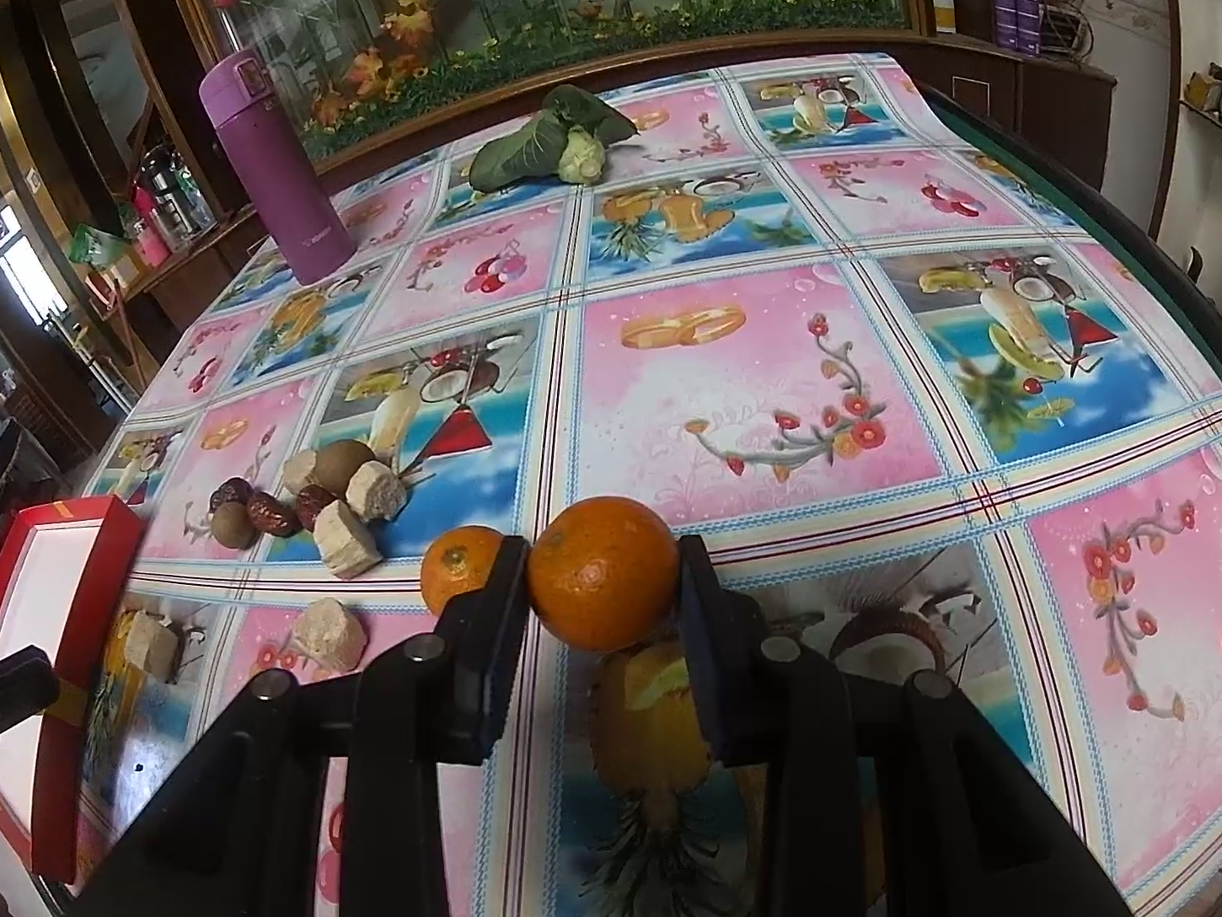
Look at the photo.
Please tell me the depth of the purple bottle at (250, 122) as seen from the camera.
293 mm
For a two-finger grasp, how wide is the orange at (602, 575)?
31 mm
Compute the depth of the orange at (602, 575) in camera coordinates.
99 mm
